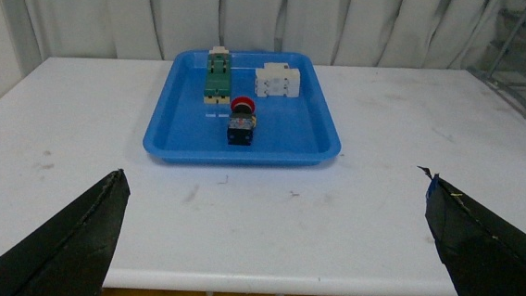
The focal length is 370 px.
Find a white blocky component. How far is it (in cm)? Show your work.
Position in the image: (277, 79)
Edges: (256, 80), (299, 80)
Apparent span = 299 - 256 = 43 px
True span ≈ 7.4 cm
Depth = focal length × true span / apparent span = 370 × 7.4 / 43 = 63.7 cm
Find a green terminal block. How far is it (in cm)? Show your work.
Position in the image: (217, 90)
Edges: (206, 75), (230, 75)
Apparent span = 230 - 206 = 24 px
True span ≈ 4.0 cm
Depth = focal length × true span / apparent span = 370 × 4.0 / 24 = 61.7 cm
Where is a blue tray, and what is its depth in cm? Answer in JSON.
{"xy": [295, 133], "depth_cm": 55.5}
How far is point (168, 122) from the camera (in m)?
0.553
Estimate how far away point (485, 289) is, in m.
0.079
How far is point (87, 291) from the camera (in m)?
0.081
